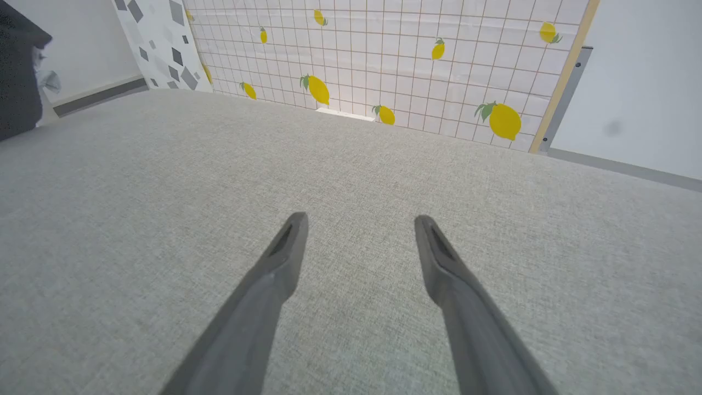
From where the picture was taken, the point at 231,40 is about 101.2cm away.
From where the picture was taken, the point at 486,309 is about 6.6cm away.
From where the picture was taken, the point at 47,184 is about 23.4cm away.
